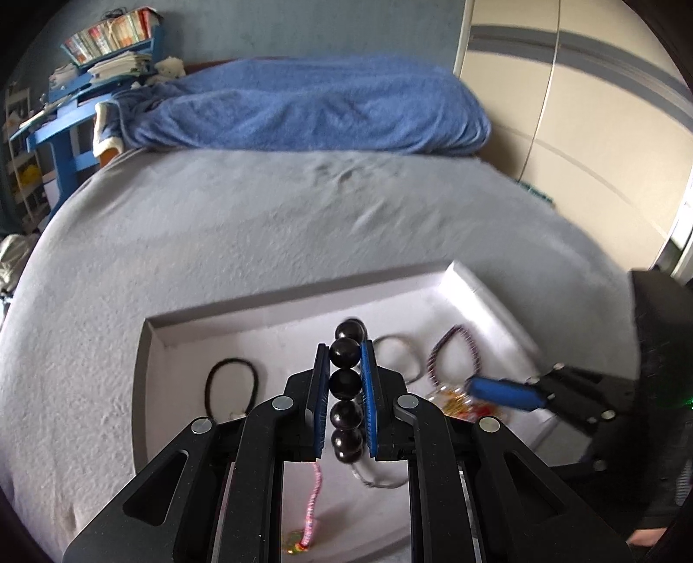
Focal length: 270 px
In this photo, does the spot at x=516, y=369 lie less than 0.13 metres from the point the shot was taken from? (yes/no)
no
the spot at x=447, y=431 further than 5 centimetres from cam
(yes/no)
yes
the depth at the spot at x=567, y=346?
About 23.3 centimetres from the camera.
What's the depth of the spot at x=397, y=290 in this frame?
Close to 25.1 centimetres.
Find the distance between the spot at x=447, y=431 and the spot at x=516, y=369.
About 18.7 centimetres.
